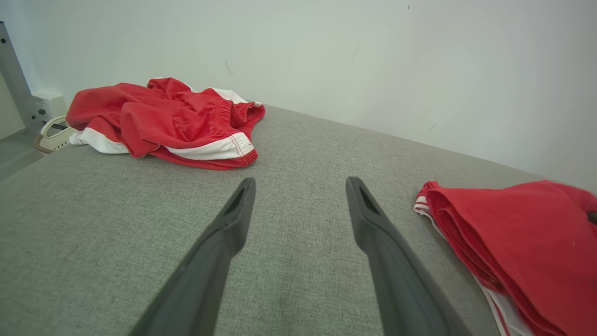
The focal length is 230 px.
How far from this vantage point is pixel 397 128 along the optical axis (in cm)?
61.3

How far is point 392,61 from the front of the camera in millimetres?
532

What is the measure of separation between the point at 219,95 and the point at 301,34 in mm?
281

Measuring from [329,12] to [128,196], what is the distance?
542 millimetres

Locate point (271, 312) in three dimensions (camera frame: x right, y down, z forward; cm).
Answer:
(-1.9, 9.1, 14.8)

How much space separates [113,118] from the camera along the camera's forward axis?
0.245 m

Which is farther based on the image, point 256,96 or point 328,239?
point 256,96

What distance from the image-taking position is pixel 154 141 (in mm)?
206

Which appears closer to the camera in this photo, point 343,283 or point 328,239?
point 343,283

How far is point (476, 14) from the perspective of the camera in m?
0.461

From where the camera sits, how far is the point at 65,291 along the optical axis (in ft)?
0.438

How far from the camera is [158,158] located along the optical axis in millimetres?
243

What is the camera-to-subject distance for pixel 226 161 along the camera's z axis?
0.236 meters

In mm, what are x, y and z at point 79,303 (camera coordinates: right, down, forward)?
(-139, 80, 131)

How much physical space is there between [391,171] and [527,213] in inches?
5.67

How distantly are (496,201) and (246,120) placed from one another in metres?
0.314

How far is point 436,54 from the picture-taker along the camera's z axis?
51.2cm

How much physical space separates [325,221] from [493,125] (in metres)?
0.636

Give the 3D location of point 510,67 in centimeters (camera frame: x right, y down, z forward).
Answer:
(50.1, -25.9, 50.2)

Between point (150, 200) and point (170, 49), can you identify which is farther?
point (170, 49)

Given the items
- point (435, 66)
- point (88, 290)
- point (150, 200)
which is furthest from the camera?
point (435, 66)

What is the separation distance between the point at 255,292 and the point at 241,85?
571 mm

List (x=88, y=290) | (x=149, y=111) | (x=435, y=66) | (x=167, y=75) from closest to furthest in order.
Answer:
(x=88, y=290) → (x=149, y=111) → (x=435, y=66) → (x=167, y=75)
